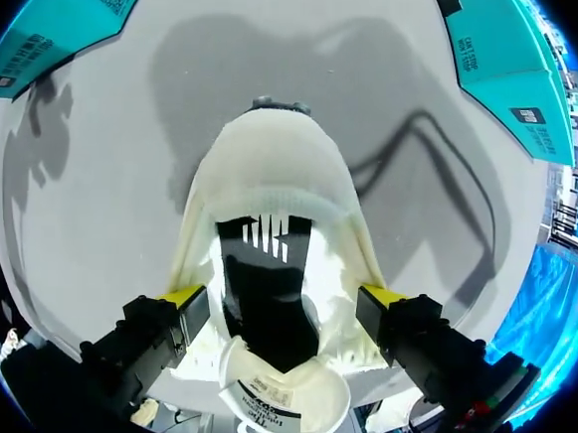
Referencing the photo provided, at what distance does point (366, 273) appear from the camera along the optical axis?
107 mm

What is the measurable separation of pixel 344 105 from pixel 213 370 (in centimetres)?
22.6

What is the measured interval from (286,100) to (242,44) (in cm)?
6.9

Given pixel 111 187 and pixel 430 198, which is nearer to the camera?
pixel 111 187

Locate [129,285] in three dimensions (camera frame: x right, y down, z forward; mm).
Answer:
(-175, 78, 176)

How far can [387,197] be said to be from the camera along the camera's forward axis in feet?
0.599

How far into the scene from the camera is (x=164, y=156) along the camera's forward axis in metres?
0.151

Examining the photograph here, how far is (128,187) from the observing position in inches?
5.99

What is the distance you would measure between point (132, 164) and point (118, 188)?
29 mm

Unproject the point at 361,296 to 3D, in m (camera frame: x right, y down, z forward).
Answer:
(0.038, 0.041, 0.099)

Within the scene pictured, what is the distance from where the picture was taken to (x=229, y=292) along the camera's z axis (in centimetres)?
14.3

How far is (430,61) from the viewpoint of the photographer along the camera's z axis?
0.149 meters

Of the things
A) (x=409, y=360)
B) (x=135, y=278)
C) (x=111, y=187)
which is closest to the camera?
(x=409, y=360)

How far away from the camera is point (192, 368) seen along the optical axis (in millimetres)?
102

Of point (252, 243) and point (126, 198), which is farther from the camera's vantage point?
point (126, 198)

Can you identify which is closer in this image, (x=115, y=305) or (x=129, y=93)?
(x=129, y=93)

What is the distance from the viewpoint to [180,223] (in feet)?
0.550

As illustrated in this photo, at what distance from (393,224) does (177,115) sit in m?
0.221

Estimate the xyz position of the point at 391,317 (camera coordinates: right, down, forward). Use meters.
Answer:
(0.041, 0.041, 0.071)

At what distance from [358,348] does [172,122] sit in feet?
0.733

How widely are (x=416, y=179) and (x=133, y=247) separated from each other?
0.950 feet

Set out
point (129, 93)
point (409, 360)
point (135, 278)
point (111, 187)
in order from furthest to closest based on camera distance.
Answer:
point (135, 278) > point (111, 187) > point (129, 93) > point (409, 360)

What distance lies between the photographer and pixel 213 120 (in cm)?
14.9
